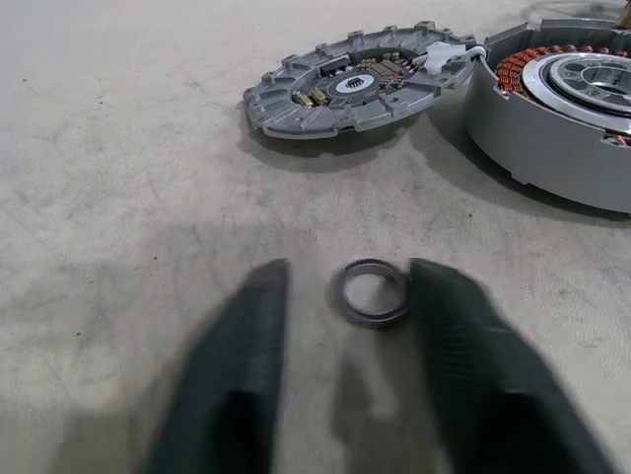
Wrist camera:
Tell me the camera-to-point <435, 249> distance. Approx. 11.6 cm.
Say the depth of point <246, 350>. Approx. 8.6 cm.
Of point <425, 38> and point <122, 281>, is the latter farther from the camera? No.
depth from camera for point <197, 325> Approx. 10.0 cm.
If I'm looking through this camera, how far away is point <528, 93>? Approx. 13.3 cm.
